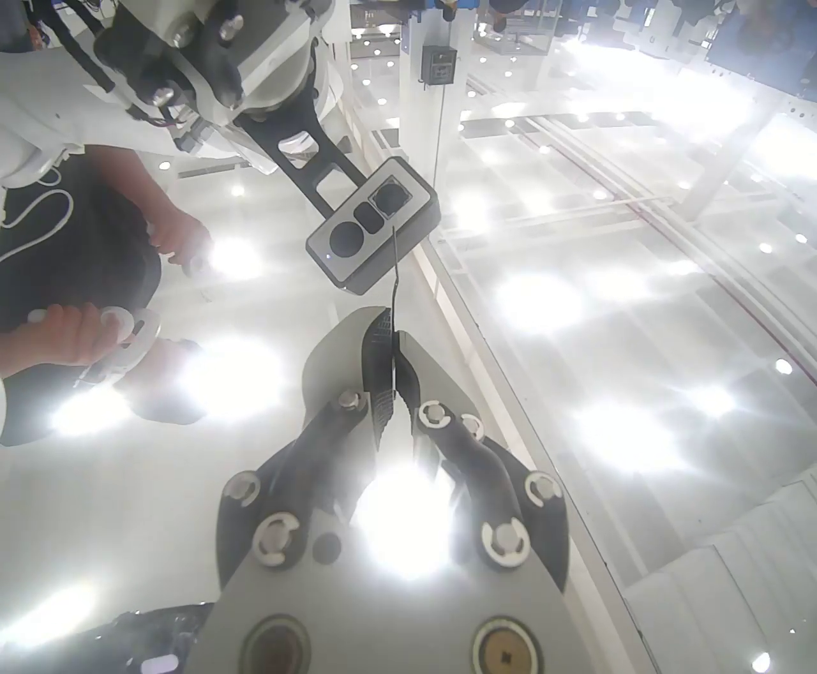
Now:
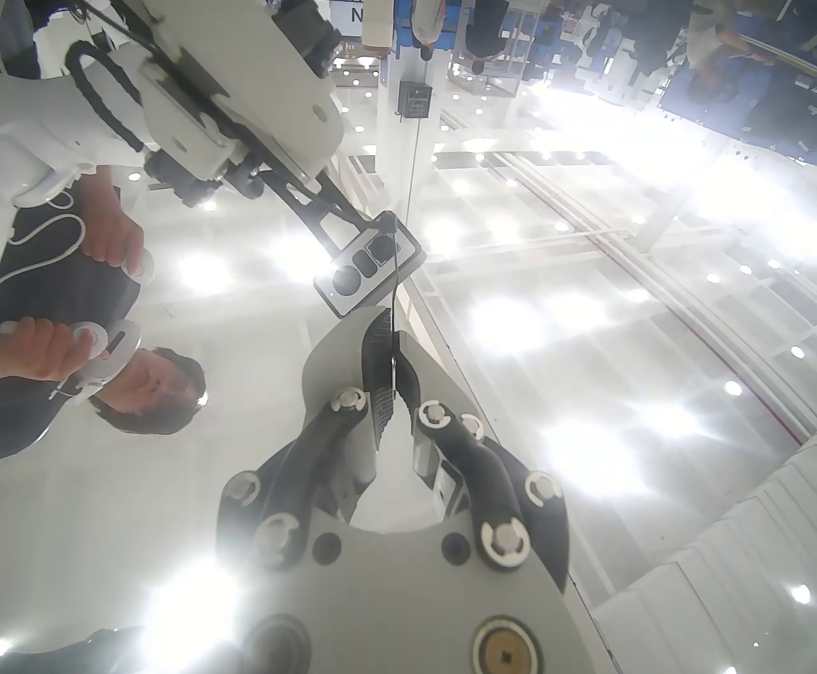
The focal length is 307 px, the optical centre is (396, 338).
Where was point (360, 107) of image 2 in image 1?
[382, 78]
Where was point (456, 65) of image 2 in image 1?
[482, 25]
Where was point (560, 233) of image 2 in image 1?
[598, 202]
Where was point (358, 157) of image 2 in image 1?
[381, 131]
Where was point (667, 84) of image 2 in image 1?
[714, 36]
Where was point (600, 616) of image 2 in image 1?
[631, 596]
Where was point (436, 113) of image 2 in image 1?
[462, 78]
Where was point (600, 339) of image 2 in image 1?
[641, 315]
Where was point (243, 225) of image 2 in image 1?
[269, 208]
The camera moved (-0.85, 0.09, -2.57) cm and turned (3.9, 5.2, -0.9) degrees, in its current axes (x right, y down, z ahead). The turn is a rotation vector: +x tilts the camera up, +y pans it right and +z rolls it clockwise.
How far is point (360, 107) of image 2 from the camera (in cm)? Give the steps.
Match in image 1: (382, 78)
Lens distortion: too large to triangulate
Depth ≈ 675.5 cm
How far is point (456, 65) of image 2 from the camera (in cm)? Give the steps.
Match in image 1: (482, 25)
Lens distortion: too large to triangulate
Depth ≈ 520.8 cm
